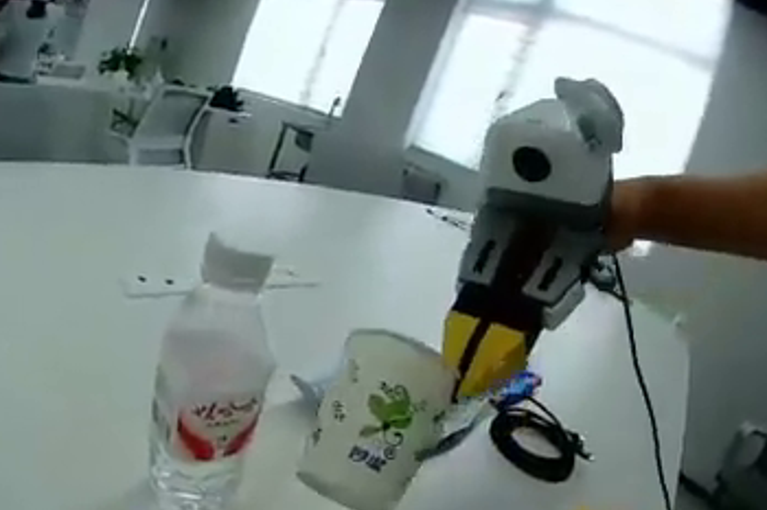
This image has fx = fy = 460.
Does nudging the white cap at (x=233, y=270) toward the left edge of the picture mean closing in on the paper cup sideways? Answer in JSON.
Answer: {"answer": "no"}
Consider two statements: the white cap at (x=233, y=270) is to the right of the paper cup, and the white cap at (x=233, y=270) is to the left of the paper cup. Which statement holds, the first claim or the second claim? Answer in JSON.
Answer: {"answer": "the second claim"}
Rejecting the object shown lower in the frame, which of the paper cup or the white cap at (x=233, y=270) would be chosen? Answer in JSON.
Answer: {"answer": "the white cap"}
